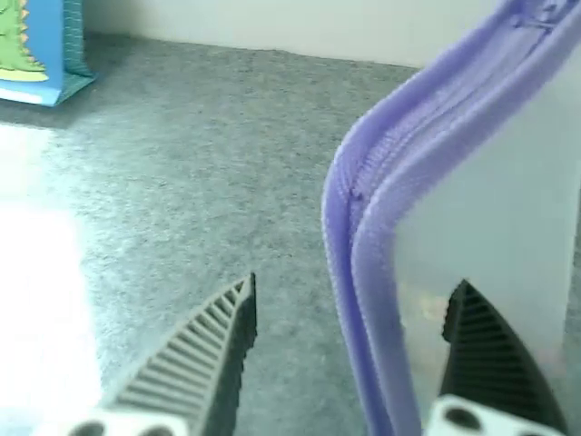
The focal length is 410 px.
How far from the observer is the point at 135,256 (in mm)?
258

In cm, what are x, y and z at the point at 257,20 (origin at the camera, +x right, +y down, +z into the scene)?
(-2.4, -18.4, 39.3)

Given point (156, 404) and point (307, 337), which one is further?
point (307, 337)

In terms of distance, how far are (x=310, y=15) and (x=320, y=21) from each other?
0.011m

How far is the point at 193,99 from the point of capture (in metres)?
0.332

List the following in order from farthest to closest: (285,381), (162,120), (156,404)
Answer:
(162,120) > (285,381) > (156,404)

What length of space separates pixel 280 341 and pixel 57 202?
0.563 ft

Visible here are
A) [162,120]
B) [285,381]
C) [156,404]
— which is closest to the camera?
[156,404]

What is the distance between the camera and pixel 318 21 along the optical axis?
39.4 centimetres

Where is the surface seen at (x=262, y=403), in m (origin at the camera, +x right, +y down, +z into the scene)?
(-0.010, 0.101, 0.220)

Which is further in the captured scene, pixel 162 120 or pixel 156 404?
pixel 162 120

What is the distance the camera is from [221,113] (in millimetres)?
325

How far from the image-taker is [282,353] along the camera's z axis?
23.3cm

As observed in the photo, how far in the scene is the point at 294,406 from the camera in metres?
0.221

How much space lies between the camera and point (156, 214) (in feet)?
0.896

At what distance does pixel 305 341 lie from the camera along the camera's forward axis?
0.779 ft

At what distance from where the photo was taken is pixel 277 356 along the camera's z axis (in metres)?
0.232

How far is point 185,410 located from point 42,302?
0.667 feet

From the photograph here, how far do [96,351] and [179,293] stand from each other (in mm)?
53

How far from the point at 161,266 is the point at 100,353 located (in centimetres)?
5.8

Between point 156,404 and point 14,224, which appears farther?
point 14,224

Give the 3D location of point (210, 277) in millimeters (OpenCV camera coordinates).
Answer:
(-45, 39, 255)

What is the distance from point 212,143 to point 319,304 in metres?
0.142
